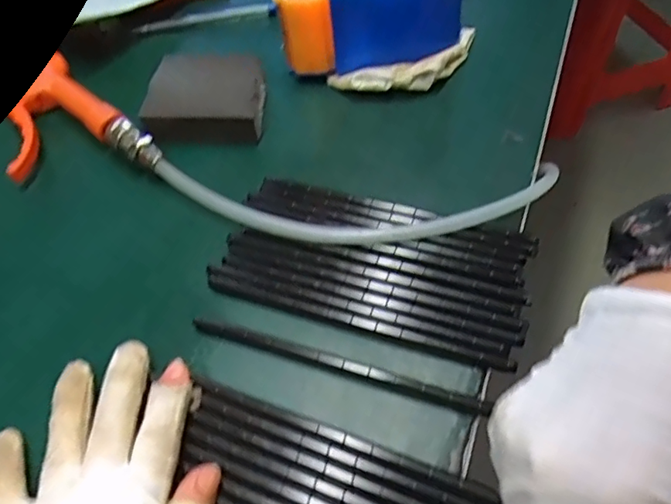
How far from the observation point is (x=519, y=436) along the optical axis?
195 millimetres

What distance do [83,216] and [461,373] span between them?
26.4cm

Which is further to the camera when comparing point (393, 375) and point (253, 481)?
point (393, 375)

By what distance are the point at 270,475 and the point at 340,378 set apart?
0.060m

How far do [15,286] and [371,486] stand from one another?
0.829ft

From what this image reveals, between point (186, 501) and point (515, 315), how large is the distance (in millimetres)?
186

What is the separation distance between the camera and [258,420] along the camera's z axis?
0.273 m

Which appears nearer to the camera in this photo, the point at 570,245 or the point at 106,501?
the point at 106,501

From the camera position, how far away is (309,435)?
0.875 feet

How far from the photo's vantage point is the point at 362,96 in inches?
16.26

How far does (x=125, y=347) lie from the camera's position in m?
0.285

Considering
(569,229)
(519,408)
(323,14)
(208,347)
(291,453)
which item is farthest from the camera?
(569,229)

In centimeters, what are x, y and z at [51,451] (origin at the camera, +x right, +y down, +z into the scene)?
(-13.0, 9.2, 25.5)

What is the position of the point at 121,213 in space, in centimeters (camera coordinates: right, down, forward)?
(-14.2, -2.5, 37.0)

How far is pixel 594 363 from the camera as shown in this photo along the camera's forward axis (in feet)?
0.640

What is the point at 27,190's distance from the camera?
0.386 metres

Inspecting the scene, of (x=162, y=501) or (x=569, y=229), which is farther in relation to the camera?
(x=569, y=229)

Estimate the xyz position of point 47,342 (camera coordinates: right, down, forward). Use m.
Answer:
(-0.167, 0.053, 0.322)

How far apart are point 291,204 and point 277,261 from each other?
0.045 meters

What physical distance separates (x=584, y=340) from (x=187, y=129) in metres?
0.290

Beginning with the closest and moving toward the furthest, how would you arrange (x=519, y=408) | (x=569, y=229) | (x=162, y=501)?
(x=519, y=408), (x=162, y=501), (x=569, y=229)

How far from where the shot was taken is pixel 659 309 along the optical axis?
0.192 m

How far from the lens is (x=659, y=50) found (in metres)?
1.696
